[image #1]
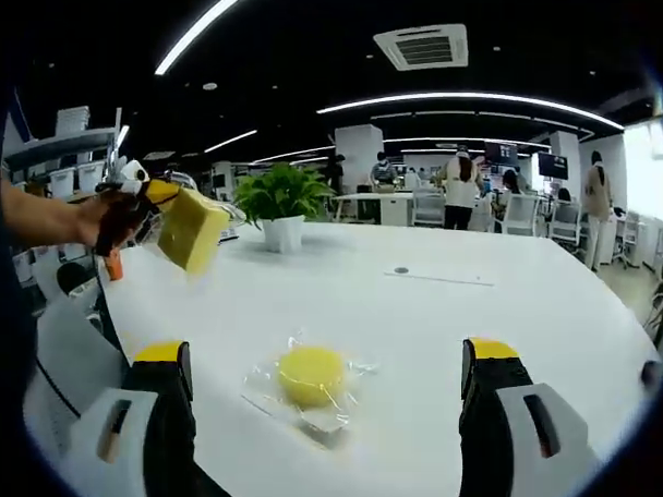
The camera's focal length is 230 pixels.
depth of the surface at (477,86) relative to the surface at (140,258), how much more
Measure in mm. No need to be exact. 1607
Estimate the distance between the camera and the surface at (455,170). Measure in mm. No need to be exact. 2269
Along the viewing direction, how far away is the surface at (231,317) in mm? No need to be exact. 419
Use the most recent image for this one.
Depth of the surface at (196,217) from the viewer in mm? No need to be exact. 220
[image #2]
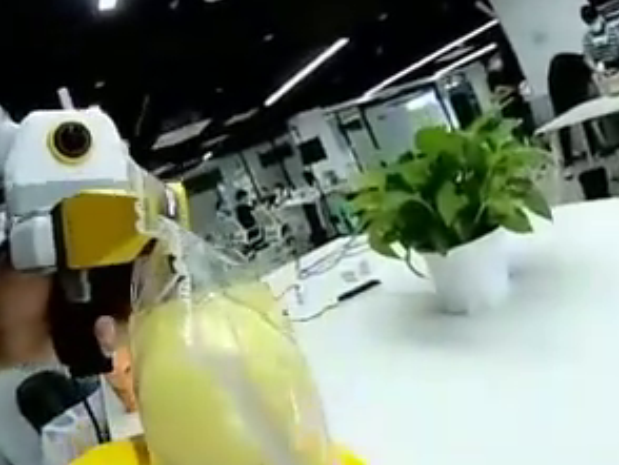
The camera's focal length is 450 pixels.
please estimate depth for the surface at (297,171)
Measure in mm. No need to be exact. 5718
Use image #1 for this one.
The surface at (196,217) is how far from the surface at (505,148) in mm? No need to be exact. 3518
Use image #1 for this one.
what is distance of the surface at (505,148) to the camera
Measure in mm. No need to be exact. 2259
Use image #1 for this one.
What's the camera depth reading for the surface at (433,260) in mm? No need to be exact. 641
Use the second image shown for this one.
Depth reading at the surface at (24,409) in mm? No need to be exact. 1173
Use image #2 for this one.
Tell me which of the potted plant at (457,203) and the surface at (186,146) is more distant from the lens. surface at (186,146)
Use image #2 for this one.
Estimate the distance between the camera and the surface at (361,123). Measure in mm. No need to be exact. 5532
